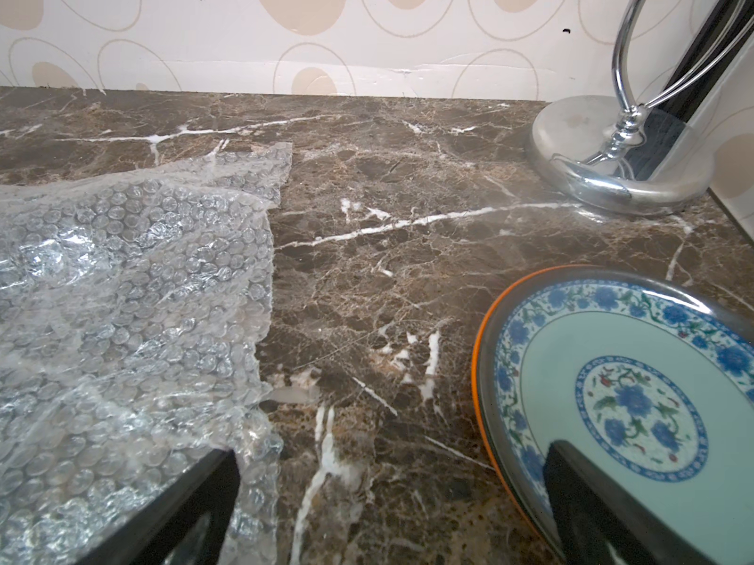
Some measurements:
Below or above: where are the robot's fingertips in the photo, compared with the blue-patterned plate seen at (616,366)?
below
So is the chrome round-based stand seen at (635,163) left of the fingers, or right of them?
right
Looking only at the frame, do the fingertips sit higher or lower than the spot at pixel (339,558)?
higher
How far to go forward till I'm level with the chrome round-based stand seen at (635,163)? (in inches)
8.0in
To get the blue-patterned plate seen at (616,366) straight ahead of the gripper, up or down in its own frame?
down
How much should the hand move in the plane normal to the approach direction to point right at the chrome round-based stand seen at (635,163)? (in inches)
right 7.6in / up 2.1in
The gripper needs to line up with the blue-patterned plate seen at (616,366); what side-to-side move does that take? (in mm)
right 114mm
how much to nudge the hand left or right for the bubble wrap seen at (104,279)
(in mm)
left 195mm
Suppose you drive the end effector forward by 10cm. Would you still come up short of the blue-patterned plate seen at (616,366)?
no
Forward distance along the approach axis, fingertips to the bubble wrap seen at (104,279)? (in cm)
12.7cm
